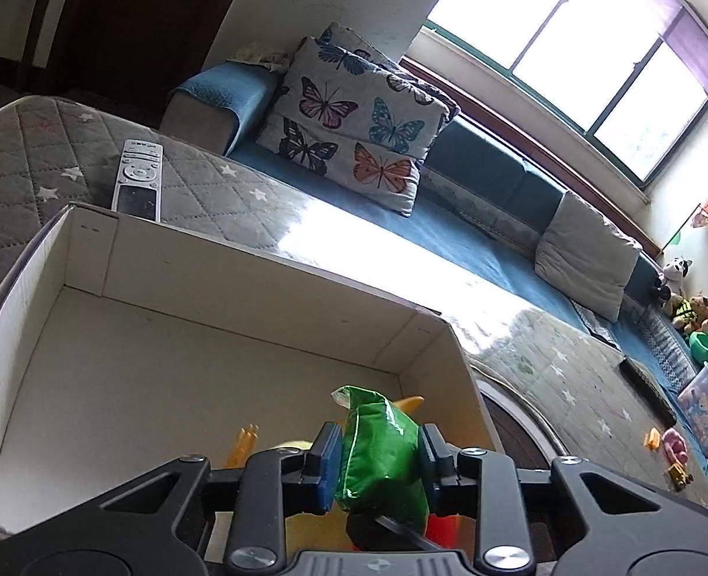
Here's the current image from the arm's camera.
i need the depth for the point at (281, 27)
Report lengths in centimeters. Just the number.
159.8

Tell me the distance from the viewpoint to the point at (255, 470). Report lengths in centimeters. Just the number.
9.0

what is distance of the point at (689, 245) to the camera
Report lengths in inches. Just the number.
84.1

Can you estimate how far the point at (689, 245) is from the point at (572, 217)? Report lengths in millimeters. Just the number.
1086

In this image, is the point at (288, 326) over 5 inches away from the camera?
Yes.

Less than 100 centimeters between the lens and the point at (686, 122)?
No.

